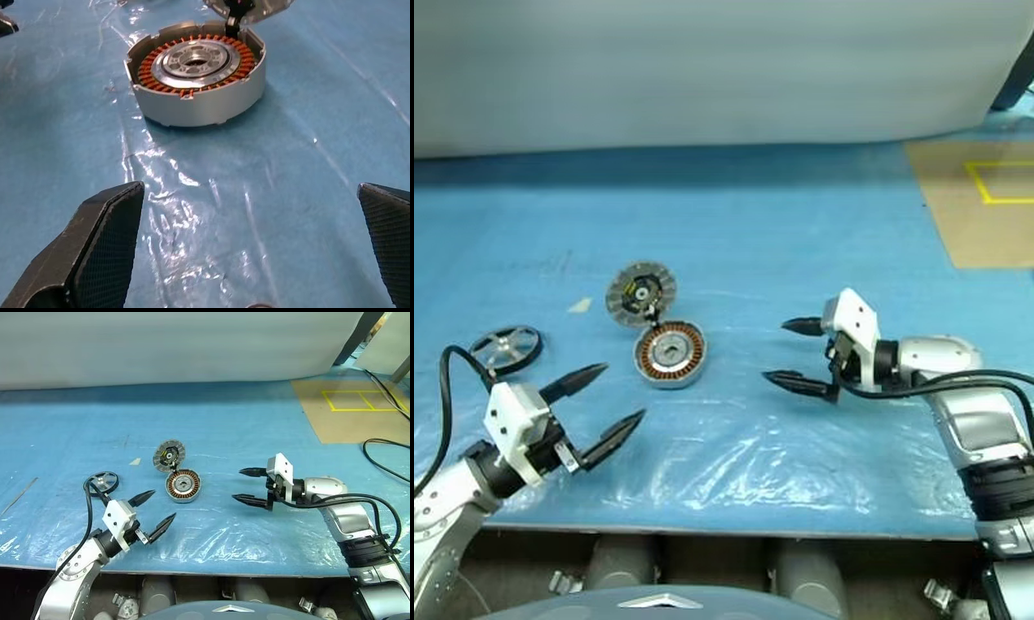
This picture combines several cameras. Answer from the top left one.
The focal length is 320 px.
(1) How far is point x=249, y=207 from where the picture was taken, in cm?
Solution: 17.1
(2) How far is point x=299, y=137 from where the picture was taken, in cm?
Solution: 19.8
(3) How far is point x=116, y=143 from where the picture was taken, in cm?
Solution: 21.5
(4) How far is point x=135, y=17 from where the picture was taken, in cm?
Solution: 34.1
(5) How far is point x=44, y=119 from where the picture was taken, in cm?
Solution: 24.1
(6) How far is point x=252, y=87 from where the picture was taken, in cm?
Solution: 19.7
